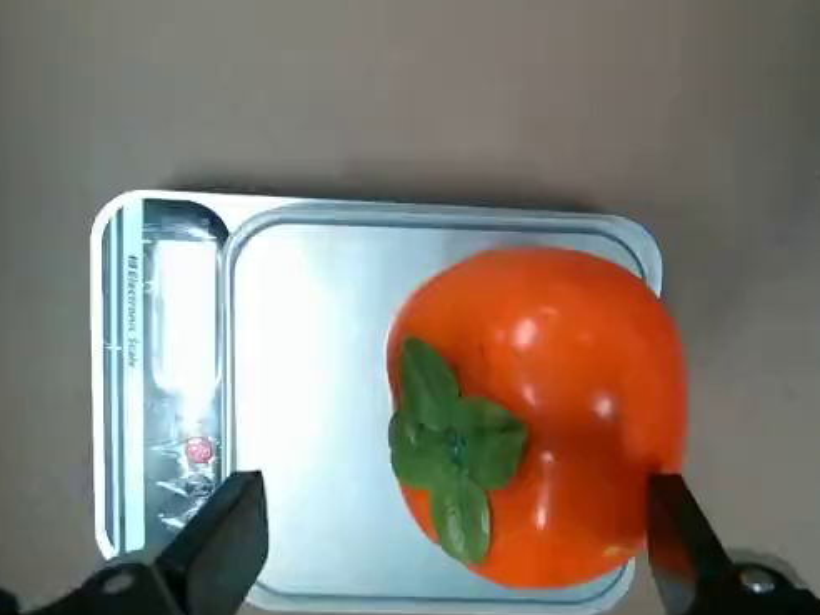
1. What about the tomato at pixel (537, 409), within 0.02 meters of the jaw tips?
(a) Yes
(b) No
b
2. What's the depth of the scale at pixel (297, 402) in this frame?
(a) 0.224 meters
(b) 0.119 meters
a
3. Compared with the jaws, is the scale at pixel (297, 402) on the left or the right?
(a) right
(b) left
b
